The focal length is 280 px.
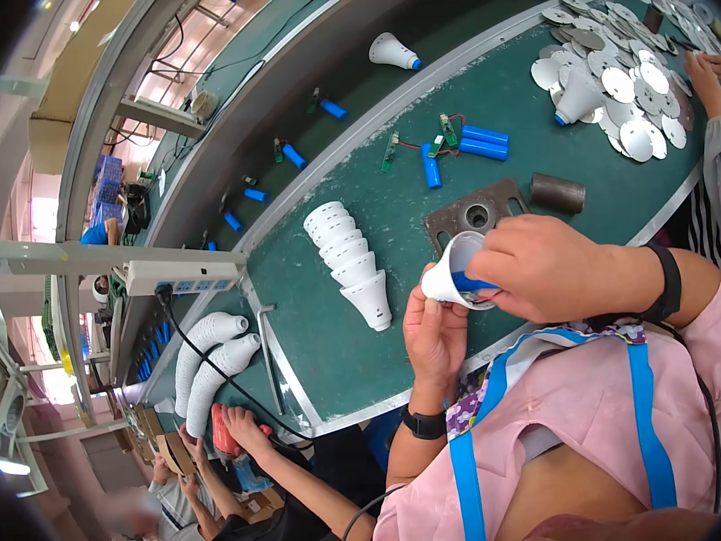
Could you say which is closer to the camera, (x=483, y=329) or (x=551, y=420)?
(x=551, y=420)

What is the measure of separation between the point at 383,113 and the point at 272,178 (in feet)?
0.834

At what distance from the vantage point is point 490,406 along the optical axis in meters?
0.184

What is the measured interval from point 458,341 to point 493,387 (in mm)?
101

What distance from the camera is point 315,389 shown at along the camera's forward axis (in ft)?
1.495

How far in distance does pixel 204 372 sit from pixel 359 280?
463mm

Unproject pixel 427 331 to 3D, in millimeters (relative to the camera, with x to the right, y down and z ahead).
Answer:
(66, 61, 265)

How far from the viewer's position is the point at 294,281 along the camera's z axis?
1.560ft

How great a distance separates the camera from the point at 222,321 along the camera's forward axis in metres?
0.505

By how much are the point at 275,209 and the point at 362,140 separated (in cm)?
21.0

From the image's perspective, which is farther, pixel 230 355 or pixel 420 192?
pixel 230 355

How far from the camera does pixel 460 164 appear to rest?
348mm

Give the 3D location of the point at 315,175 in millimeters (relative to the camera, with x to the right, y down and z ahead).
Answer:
(-80, -165, 461)

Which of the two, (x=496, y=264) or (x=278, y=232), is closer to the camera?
(x=496, y=264)

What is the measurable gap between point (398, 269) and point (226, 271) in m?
0.320

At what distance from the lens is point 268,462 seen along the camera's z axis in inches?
17.56

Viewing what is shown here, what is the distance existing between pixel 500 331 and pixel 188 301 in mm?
777

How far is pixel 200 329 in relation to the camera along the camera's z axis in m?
0.527

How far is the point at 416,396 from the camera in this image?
298mm

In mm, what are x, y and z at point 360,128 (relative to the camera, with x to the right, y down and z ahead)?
(-2, -237, 420)

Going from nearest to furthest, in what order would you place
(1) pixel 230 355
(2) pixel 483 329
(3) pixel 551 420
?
(3) pixel 551 420 < (2) pixel 483 329 < (1) pixel 230 355

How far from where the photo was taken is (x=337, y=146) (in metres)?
0.439

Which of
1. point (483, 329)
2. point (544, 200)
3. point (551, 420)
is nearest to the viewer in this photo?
point (551, 420)
